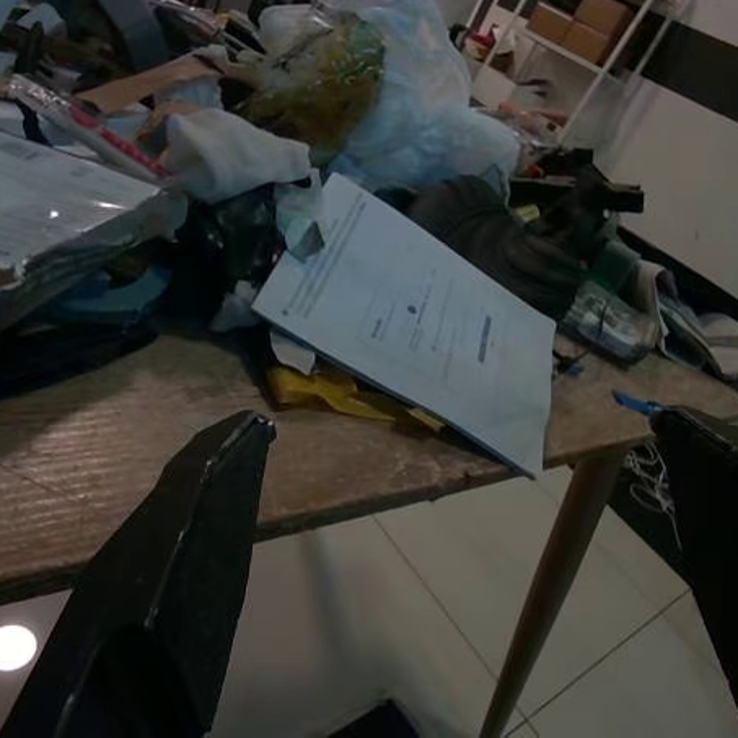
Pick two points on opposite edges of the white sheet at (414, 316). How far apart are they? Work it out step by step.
Real size ≈ 15.0 cm
Endpoints: (312, 254), (550, 400)
Apparent size = sqrt((550 - 312)^2 + (400 - 254)^2) = 279 px
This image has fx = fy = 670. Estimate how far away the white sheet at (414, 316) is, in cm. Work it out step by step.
Depth = focal length * real size / apparent size = 670 * 15.0 / 279 = 36.0 cm
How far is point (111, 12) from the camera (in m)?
0.44
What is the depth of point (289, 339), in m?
0.29
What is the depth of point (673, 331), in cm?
57.1
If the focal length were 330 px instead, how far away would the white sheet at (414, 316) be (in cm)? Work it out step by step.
Depth = focal length * real size / apparent size = 330 * 15.0 / 279 = 17.7 cm
